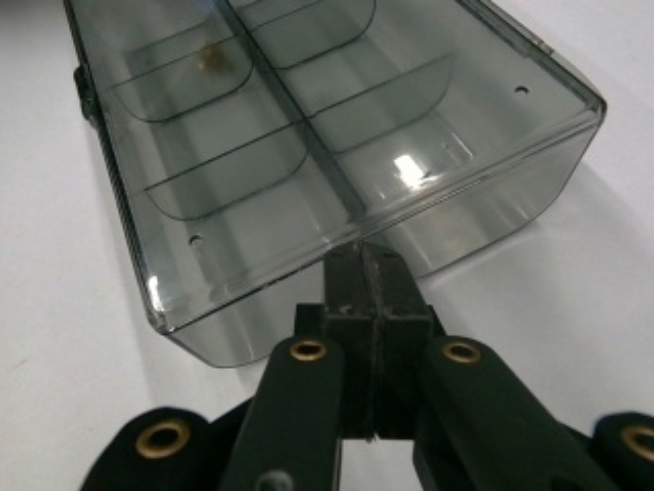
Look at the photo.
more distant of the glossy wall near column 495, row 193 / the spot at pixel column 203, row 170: the spot at pixel column 203, row 170
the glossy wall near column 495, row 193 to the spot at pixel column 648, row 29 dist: 144 millimetres
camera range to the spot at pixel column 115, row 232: 173 millimetres
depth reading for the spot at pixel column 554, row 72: 123 millimetres
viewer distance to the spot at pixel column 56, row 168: 195 millimetres
